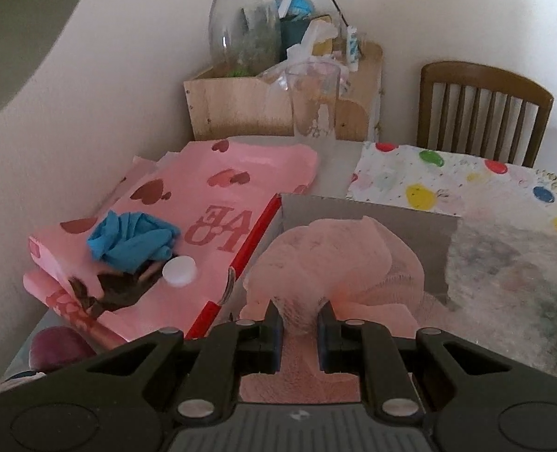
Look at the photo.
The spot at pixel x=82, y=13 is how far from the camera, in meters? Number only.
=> 0.349
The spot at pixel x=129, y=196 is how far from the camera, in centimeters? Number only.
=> 46.3
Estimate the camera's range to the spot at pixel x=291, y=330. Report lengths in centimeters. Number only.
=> 12.3
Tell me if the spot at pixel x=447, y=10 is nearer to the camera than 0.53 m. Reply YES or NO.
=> NO
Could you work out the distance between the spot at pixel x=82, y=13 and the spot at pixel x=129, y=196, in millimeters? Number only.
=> 273
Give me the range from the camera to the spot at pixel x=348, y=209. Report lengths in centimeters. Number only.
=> 25.8
